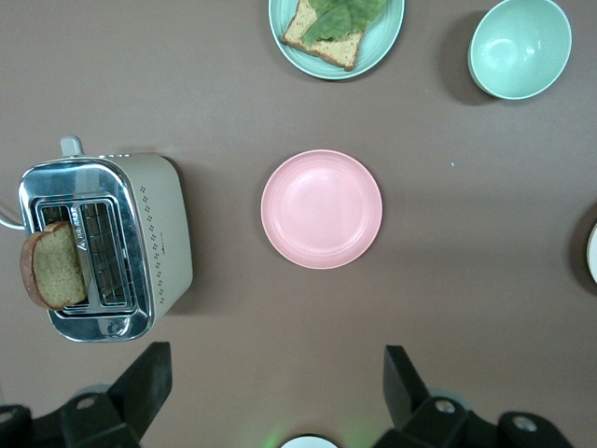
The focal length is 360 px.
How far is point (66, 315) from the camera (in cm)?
48.9
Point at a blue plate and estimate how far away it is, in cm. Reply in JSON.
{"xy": [382, 32], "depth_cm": 53.8}
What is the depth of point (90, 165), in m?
0.441
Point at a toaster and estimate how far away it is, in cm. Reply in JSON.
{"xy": [121, 201], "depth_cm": 44.8}
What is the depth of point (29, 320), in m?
0.689
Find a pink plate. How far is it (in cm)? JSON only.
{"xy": [322, 198], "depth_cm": 61.0}
